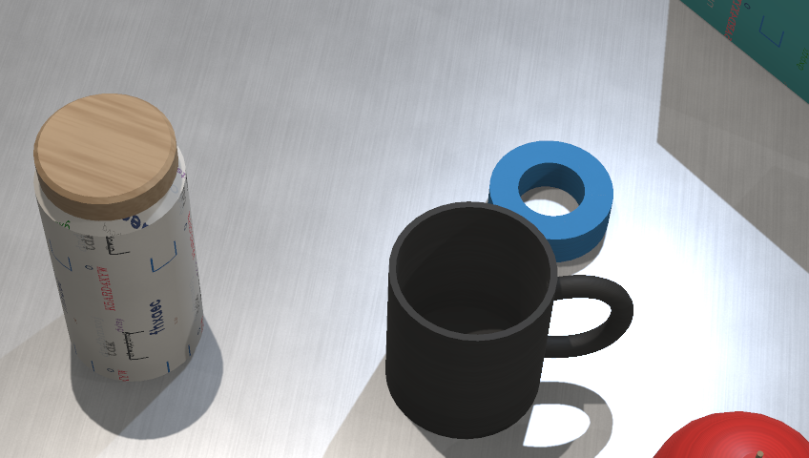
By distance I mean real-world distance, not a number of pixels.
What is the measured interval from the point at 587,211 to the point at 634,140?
0.068m

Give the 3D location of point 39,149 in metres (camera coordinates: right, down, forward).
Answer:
(-0.144, -0.032, 0.697)

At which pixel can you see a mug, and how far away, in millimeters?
(479,294), 808 millimeters

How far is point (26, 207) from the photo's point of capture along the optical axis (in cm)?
84.9

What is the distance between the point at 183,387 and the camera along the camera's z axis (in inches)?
31.21

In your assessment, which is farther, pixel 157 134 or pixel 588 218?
pixel 588 218

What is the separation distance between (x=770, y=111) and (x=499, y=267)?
19.8 cm

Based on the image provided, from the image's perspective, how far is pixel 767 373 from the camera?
0.805 metres

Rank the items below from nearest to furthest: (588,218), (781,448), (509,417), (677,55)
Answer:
(781,448)
(509,417)
(588,218)
(677,55)

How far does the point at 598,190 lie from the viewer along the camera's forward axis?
0.841m

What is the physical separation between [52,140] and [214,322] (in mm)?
148

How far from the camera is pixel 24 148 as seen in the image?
2.856ft

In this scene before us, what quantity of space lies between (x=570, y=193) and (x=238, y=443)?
8.21 inches

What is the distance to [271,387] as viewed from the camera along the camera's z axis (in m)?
0.794

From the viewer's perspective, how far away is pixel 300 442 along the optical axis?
2.553 feet

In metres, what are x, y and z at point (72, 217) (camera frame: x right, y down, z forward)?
(-0.131, -0.005, 0.698)

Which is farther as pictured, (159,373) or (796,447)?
(159,373)

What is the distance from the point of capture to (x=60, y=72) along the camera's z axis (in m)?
0.900
